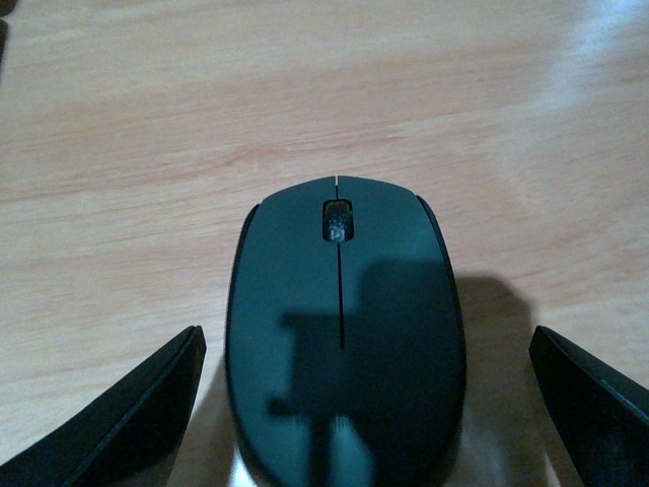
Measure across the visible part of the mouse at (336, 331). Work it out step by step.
Physical size ≈ 5.1 cm
Edges: (226, 331), (462, 331)
Size in pixels = 462 - 226 = 236 px
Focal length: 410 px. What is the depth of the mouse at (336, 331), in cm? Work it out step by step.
Distance = focal length × physical size / size in pixels = 410 × 5.1 / 236 = 8.9 cm
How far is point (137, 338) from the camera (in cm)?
11.8
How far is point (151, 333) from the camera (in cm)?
11.8
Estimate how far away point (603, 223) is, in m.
0.123
